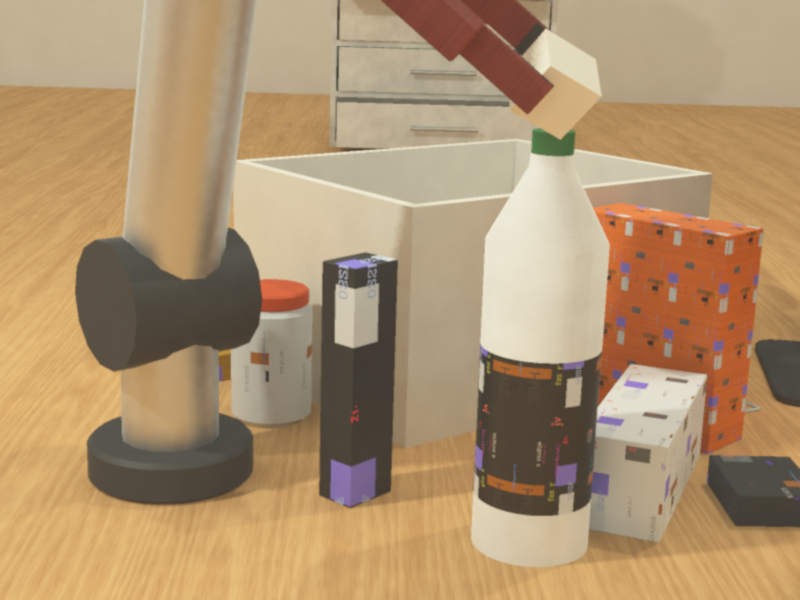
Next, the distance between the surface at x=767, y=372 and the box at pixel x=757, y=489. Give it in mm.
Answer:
382 millimetres.
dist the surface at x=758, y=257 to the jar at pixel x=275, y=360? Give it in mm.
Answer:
447 millimetres.
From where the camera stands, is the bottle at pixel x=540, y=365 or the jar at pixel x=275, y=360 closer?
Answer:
The bottle.
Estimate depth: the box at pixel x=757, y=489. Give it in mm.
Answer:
998 millimetres.
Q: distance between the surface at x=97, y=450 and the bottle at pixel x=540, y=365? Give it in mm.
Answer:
377 millimetres.
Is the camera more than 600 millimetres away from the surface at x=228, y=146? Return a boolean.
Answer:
True
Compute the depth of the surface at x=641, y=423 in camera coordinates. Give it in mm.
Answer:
987 millimetres.
